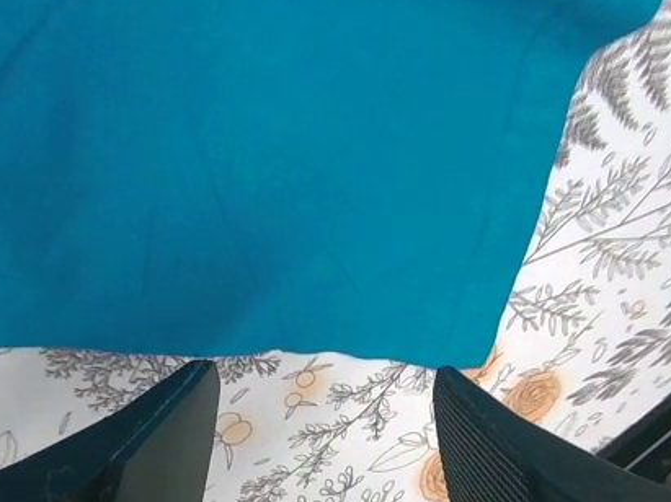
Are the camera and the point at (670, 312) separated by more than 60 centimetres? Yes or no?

No

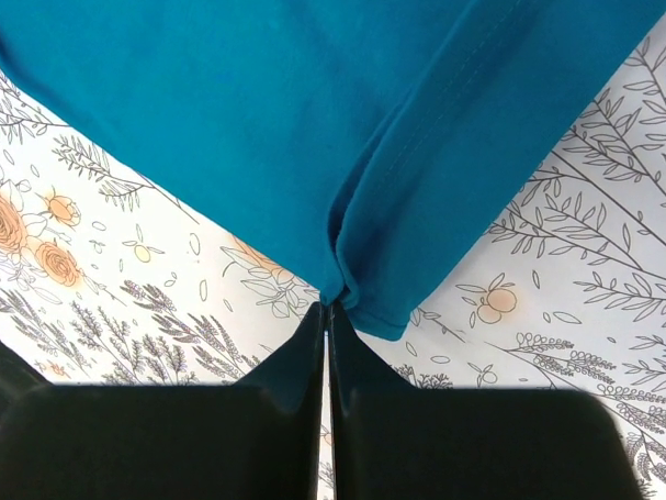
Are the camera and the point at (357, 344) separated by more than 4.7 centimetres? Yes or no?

Yes

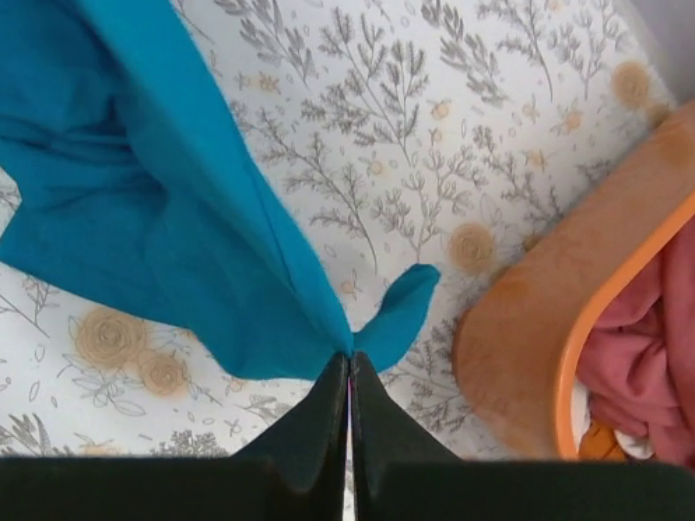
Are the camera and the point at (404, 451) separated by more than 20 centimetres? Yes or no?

No

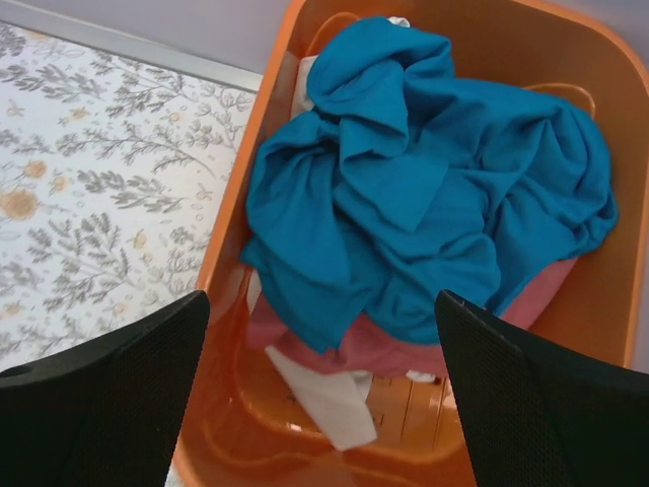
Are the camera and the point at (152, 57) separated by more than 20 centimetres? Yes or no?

Yes

